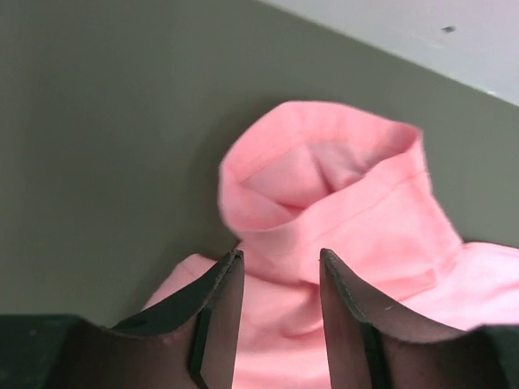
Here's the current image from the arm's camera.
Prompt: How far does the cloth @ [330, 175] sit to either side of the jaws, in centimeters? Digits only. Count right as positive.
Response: 2.7

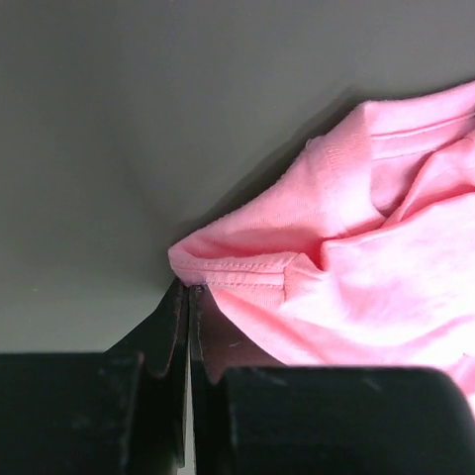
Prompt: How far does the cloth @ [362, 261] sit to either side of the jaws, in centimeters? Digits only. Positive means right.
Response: 6.8

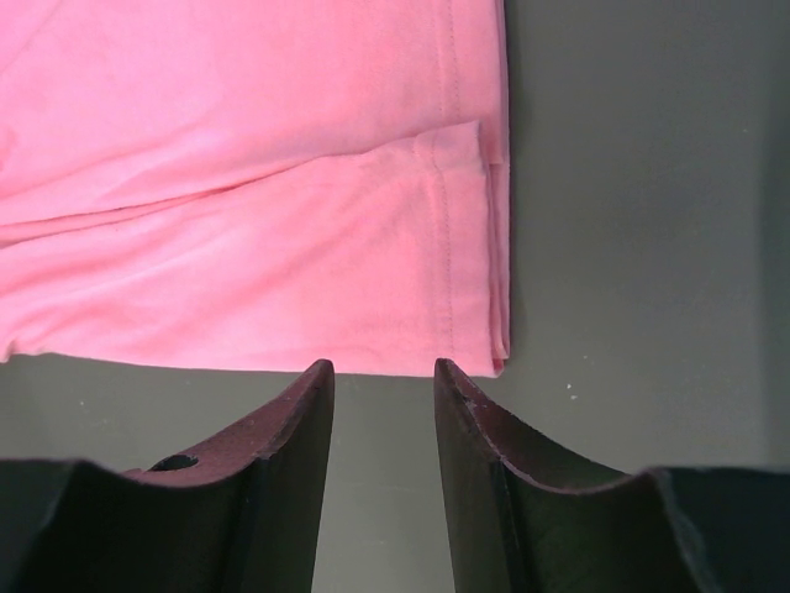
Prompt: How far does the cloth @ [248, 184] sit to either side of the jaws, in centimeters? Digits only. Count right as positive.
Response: -6.3

